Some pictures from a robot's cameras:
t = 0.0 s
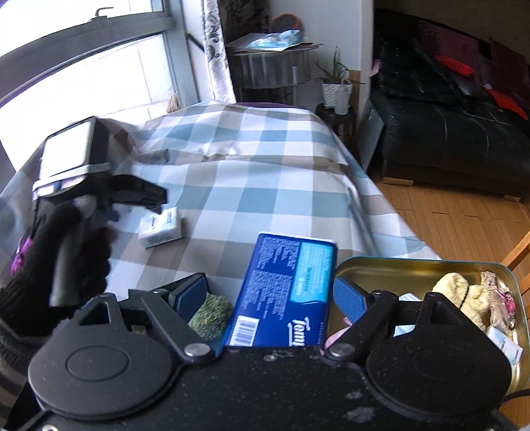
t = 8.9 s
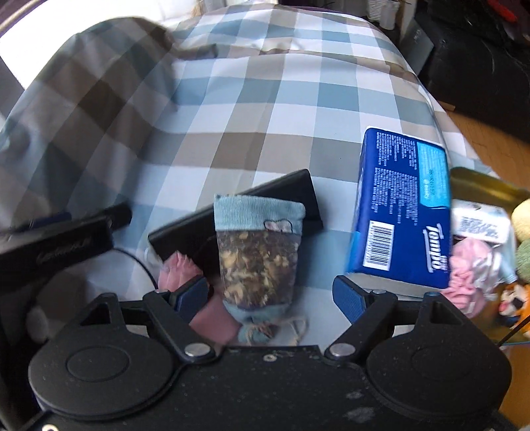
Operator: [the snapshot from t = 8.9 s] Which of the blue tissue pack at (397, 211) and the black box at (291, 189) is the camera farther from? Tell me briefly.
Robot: The black box is deeper.
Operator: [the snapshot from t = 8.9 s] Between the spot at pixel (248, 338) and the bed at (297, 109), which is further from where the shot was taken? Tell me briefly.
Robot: My answer is the bed at (297, 109).
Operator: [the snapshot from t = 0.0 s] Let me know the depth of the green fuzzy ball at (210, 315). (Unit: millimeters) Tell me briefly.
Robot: Its depth is about 210 millimetres.
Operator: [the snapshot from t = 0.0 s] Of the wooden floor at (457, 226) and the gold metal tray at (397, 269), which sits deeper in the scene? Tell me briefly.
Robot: The wooden floor is deeper.
